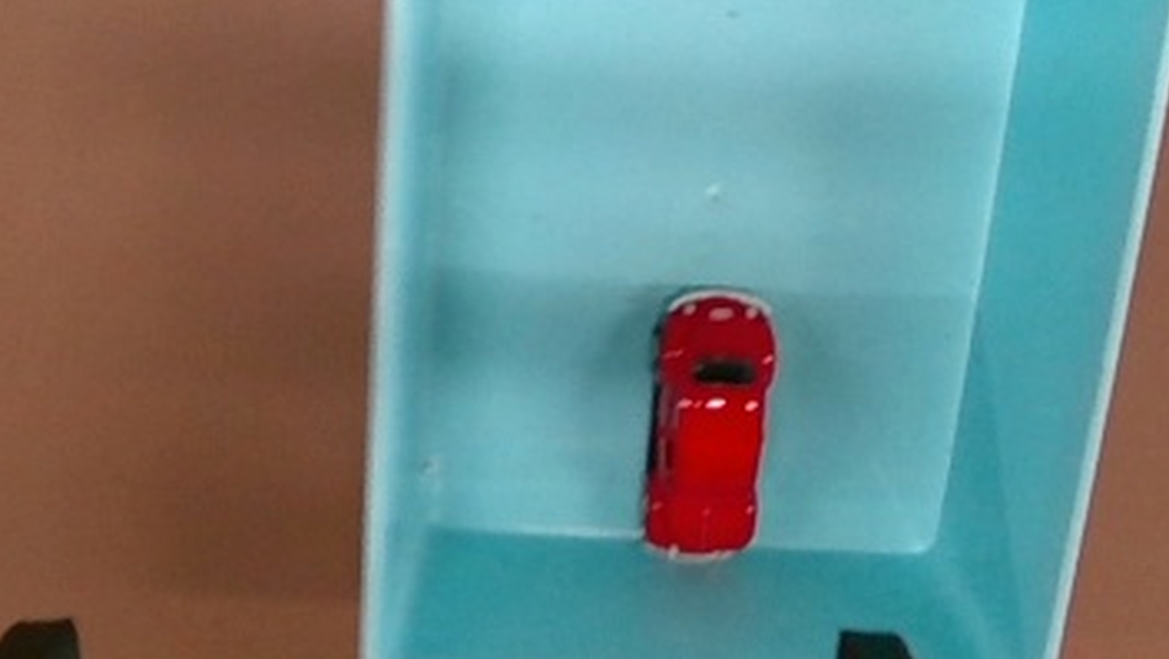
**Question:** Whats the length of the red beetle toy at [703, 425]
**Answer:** Based on the photo, the length of the red beetle toy at [703, 425] is estimated at 100 mm.

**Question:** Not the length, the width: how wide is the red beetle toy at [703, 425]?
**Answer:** Width-wise, the red beetle toy at [703, 425] comes in at 40 mm.

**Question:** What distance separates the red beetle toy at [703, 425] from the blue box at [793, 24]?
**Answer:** The direct distance between the red beetle toy at [703, 425] and the blue box at [793, 24] works out to 153 mm.

